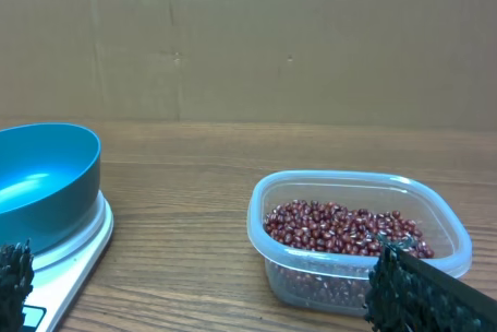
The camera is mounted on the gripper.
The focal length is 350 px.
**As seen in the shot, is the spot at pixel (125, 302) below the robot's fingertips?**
Yes.

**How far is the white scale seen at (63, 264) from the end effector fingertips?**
Around 267 millimeters, I'd say.

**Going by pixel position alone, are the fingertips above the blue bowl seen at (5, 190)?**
No.

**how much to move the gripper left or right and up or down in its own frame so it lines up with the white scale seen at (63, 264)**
The gripper should go 128 millimeters to the left and 166 millimeters down.

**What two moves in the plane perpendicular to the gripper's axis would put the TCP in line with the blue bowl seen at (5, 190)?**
The in-plane displacement from the gripper axis to the blue bowl seen at (5, 190) amounts to 220 millimeters to the left and 145 millimeters down.

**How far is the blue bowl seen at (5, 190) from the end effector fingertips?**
Around 364 millimeters, I'd say.

